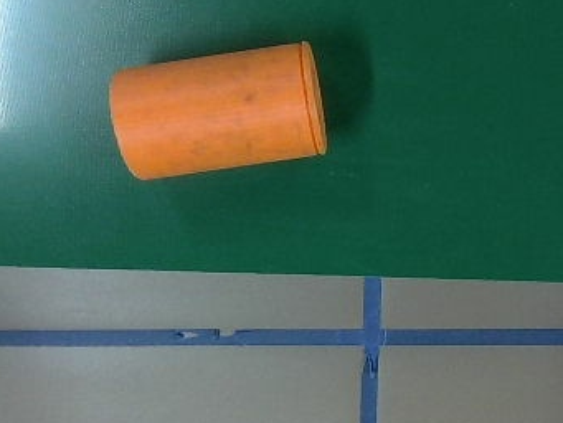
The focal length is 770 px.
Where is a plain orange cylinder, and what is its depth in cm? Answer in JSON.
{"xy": [245, 108], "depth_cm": 29.8}
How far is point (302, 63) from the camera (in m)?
0.298
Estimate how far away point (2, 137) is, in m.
0.338
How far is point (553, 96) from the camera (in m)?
0.337
